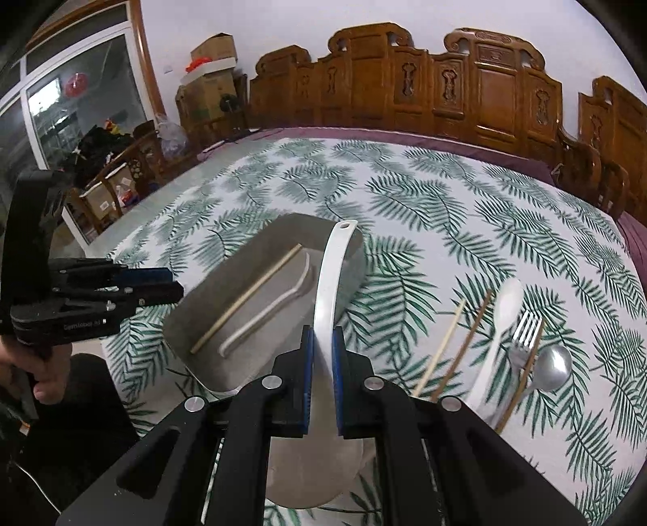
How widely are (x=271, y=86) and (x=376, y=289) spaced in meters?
1.901

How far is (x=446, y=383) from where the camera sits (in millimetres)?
179

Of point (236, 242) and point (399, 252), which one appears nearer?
point (399, 252)

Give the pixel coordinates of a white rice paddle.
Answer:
[329,275]

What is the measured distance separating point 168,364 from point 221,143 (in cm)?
174.7

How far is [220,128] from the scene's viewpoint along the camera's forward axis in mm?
1603

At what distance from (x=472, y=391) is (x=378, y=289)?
14.6 cm

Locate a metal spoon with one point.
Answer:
(553, 367)

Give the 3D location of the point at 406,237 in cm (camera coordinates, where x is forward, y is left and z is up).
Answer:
(32.3, -11.4, 4.9)

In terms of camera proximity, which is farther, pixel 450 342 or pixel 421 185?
pixel 421 185

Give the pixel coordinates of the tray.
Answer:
[351, 259]

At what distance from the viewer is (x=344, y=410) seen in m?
0.071

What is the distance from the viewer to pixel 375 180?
46.0cm

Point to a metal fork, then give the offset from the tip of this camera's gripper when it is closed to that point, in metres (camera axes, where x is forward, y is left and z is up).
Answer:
[523, 335], offset (0.057, -0.203, -0.027)

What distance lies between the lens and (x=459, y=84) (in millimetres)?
808

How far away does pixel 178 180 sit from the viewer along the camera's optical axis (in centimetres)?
75.1

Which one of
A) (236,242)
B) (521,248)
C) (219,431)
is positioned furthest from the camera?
(236,242)

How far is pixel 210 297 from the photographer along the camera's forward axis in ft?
0.823

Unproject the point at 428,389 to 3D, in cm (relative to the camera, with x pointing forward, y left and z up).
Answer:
(18.1, -9.0, -9.8)

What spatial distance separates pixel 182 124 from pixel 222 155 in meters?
1.428

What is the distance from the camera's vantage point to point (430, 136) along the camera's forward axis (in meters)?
1.044

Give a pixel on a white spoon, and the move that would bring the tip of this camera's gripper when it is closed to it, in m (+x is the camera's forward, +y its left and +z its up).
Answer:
(500, 319), offset (0.072, -0.179, -0.010)
